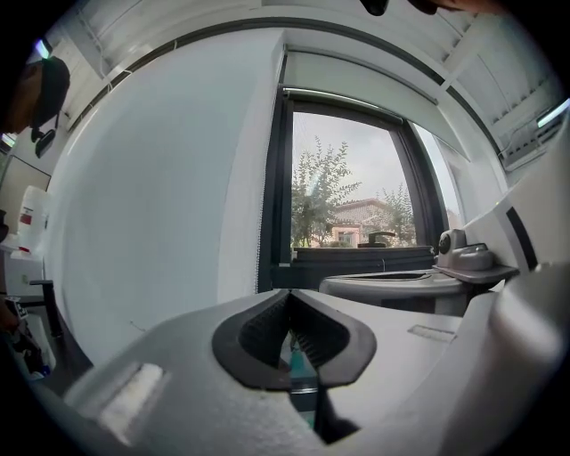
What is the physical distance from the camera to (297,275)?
0.372 meters

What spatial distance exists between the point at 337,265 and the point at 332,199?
238 millimetres

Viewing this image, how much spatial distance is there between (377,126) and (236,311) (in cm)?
98.3

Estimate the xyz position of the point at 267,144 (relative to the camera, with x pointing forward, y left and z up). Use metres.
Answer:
(0.387, 0.059, 0.258)

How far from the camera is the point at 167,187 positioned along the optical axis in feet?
0.426

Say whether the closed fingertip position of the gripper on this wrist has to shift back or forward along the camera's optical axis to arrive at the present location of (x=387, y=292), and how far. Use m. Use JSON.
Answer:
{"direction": "back", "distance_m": 0.043}

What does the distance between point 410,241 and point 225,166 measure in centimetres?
70.1

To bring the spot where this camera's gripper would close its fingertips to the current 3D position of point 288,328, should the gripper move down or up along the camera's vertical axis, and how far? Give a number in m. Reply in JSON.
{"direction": "down", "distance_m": 0.033}

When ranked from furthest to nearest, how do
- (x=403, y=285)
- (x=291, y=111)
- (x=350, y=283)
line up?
(x=291, y=111)
(x=350, y=283)
(x=403, y=285)

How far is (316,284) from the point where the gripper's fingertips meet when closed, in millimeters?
295

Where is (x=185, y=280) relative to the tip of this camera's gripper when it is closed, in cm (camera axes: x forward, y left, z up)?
(0.3, 11.0, -0.3)

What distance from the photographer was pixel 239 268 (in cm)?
18.7

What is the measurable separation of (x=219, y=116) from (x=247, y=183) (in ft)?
0.374

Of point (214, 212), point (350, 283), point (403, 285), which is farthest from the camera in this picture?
point (214, 212)

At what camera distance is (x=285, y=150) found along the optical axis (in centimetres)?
44.6

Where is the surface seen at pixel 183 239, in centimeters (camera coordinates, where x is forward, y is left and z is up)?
(12.0, 10.8, -1.4)

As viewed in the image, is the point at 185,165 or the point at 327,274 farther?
the point at 327,274

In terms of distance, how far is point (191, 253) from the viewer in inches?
4.66

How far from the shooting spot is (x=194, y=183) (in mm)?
132

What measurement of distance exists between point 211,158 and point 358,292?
198 mm

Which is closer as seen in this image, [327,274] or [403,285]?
[403,285]

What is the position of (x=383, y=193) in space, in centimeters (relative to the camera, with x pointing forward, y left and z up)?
(49.8, -41.9, 13.9)

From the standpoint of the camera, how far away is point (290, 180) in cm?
42.5

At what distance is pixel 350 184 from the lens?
494 mm

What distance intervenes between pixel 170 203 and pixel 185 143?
0.089 m

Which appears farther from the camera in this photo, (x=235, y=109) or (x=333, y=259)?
(x=333, y=259)

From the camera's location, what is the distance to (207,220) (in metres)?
0.125
